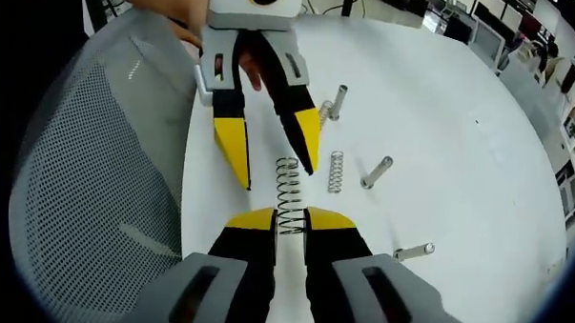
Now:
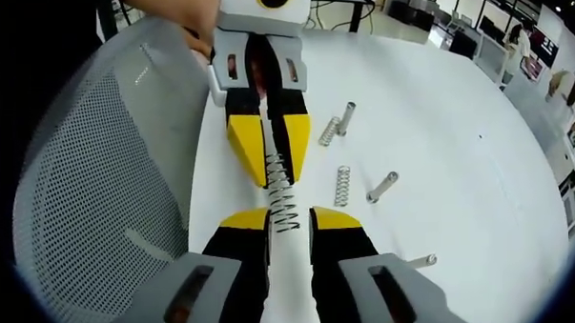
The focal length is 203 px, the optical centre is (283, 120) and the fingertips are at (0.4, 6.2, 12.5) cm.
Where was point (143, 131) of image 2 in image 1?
[134, 123]
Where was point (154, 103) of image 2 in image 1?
[145, 95]
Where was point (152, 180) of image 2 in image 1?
[144, 171]
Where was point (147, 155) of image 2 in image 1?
[139, 147]
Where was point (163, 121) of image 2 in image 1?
[156, 113]
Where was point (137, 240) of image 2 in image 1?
[132, 233]
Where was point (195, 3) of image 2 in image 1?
out of view
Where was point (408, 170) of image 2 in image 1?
[403, 154]
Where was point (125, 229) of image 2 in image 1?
[119, 222]
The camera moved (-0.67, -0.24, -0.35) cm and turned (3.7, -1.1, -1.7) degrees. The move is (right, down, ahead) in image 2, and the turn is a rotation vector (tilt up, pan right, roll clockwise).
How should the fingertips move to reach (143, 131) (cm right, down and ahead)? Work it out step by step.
Same point in image 1: (134, 123)
Lens distortion: too large to triangulate
Depth by eye ≈ 20.2 cm
Right of the camera ≈ -16.9 cm
Down from the camera ≈ 1.3 cm
Offset = (right, down, depth) - fingertips = (-16.9, 1.3, 20.2) - (0.4, 6.2, 12.5) = (-17.3, -4.9, 7.7) cm
Is that point where the fingertips would close? no
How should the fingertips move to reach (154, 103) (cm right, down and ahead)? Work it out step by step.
Same point in image 1: (145, 95)
Lens distortion: too large to triangulate
Depth by eye ≈ 23.1 cm
Right of the camera ≈ -17.2 cm
Down from the camera ≈ -2.3 cm
Offset = (right, down, depth) - fingertips = (-17.2, -2.3, 23.1) - (0.4, 6.2, 12.5) = (-17.6, -8.5, 10.6) cm
Is that point where the fingertips would close? no
